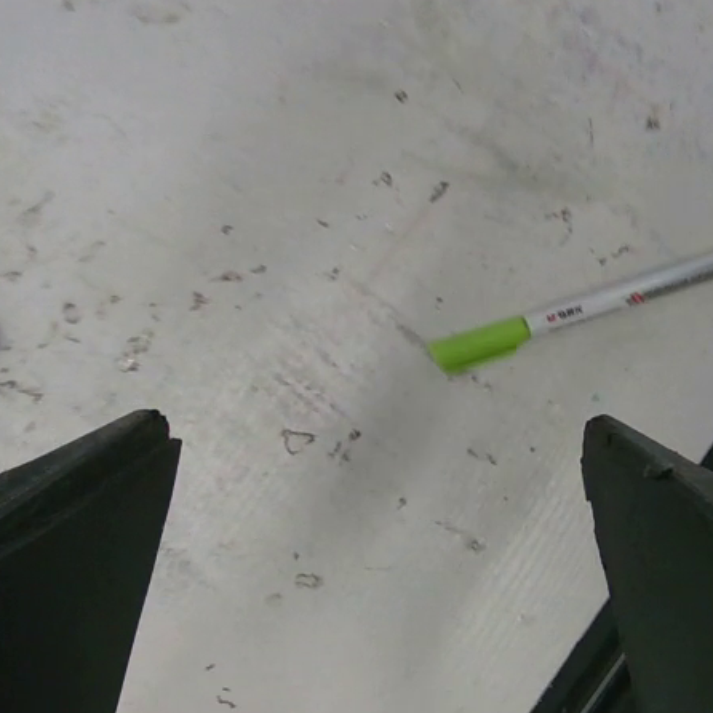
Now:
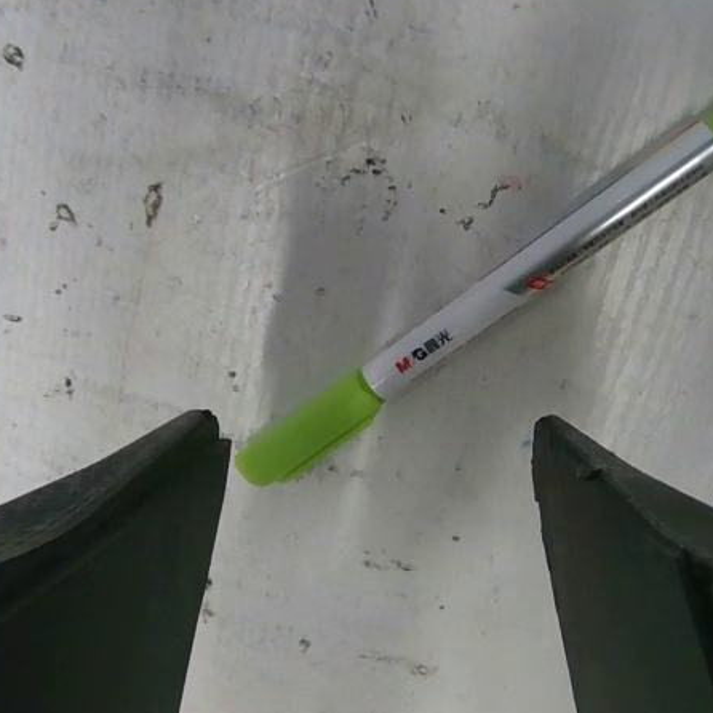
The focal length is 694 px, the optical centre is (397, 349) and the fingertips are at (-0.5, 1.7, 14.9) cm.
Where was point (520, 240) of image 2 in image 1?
[624, 278]
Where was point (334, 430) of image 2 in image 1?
[493, 347]
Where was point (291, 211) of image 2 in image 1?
[512, 223]
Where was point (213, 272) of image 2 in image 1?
[454, 238]
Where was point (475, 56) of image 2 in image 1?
[632, 182]
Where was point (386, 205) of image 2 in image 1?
[563, 237]
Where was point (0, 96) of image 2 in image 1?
[383, 110]
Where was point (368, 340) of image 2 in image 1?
[526, 304]
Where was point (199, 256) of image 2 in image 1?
[451, 227]
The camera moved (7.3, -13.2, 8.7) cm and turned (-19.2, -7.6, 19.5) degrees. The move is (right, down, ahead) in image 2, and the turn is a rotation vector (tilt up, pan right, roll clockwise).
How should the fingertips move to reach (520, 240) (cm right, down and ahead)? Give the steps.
Same point in image 1: (624, 278)
Lens distortion: small
Without the rotation = (624, 278) rotated by (19.2, 7.6, -19.5) degrees = (677, -89)
Parallax in y = -89 - 240 = -329 px
Pixels from centre = -89 - 349 = -438 px
Depth = (focal length * move down - pixels from centre * move ahead) / parallax = (694 * (-13.2) - (-438) * 8.7) / (-329) = (-9160.8 - (-3810.6)) / (-329) = -5350.2 / (-329) = 16.3 cm
Right of the camera = (x - centre x) * depth / focal length = (520 - 397) * 16.3 / 694 = 2.9 cm
Down from the camera = (y - centre y) * depth / focal length = (240 - 349) * 16.3 / 694 = -2.6 cm
Offset = (right, down, depth) - fingertips = (2.9, -2.6, 16.3) - (-0.5, 1.7, 14.9) = (3.4, -4.3, 1.4) cm
Would closing now pinch that exact spot? no
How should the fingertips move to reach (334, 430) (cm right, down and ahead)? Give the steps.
Same point in image 1: (493, 347)
Lens distortion: small
Without the rotation = (493, 347) rotated by (19.2, 7.6, -19.5) degrees = (549, 53)
Parallax in y = 53 - 430 = -377 px
Pixels from centre = 53 - 349 = -296 px
Depth = (focal length * move down - pixels from centre * move ahead) / parallax = (694 * (-13.2) - (-296) * 8.7) / (-377) = (-9160.8 - (-2575.2)) / (-377) = -6585.6 / (-377) = 17.5 cm
Right of the camera = (x - centre x) * depth / focal length = (334 - 397) * 17.5 / 694 = -1.6 cm
Down from the camera = (y - centre y) * depth / focal length = (430 - 349) * 17.5 / 694 = 2.0 cm
Offset = (right, down, depth) - fingertips = (-1.6, 2.0, 17.5) - (-0.5, 1.7, 14.9) = (-1.1, 0.3, 2.6) cm
Would closing now pinch that exact spot? no
